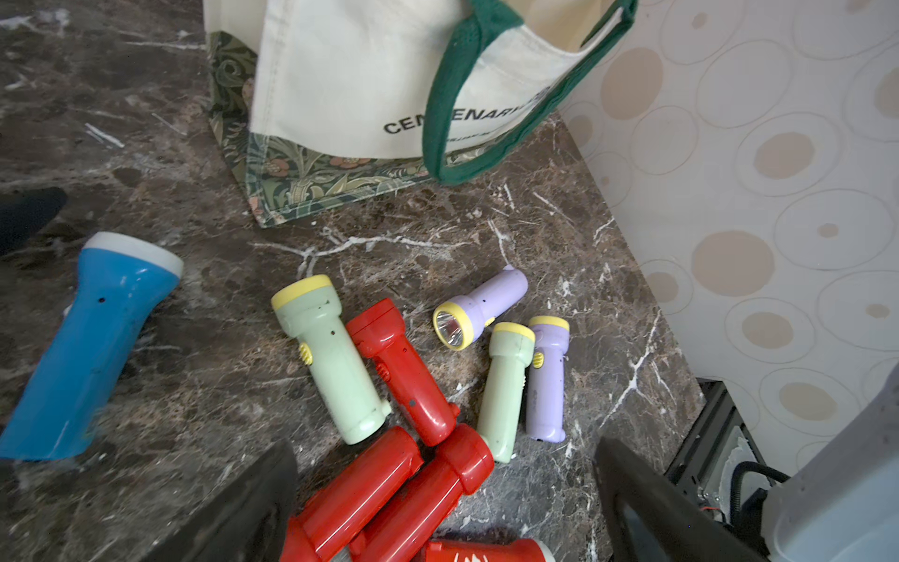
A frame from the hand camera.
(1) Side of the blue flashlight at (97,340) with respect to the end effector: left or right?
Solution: Left
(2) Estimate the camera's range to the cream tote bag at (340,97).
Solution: Around 18.7 cm
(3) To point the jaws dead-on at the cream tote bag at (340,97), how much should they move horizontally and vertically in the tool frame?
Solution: 6.2 cm to the left, 9.5 cm up
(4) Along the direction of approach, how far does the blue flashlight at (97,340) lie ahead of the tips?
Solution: Around 8.2 cm
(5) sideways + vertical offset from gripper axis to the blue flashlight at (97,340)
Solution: 19.7 cm to the left, 2.0 cm down
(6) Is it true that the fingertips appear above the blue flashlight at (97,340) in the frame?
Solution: No
